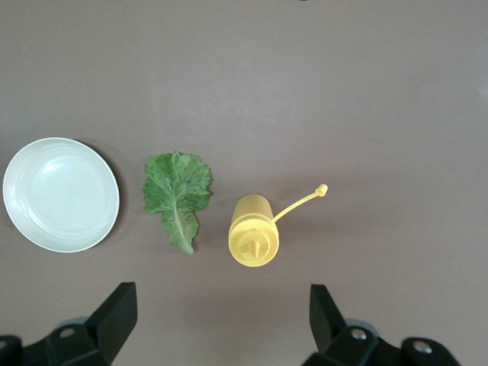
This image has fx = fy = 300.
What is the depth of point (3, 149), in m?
0.509
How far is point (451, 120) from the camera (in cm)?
48.7
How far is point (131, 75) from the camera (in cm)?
48.7
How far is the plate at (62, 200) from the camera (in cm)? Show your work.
Actual span ≈ 19.7 cm
Edge pixels: (18, 152), (103, 237)
Span in pixels = √((103 - 18)² + (237 - 152)²) = 120 px
Distance = focal length × actual span / span in pixels = 300 × 19.7 / 120 = 49.2 cm
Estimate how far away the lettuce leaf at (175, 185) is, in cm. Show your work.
Actual span ≈ 13.5 cm
Edge pixels: (162, 228), (186, 154)
Span in pixels = √((186 - 162)² + (228 - 154)²) = 78 px
Distance = focal length × actual span / span in pixels = 300 × 13.5 / 78 = 51.9 cm
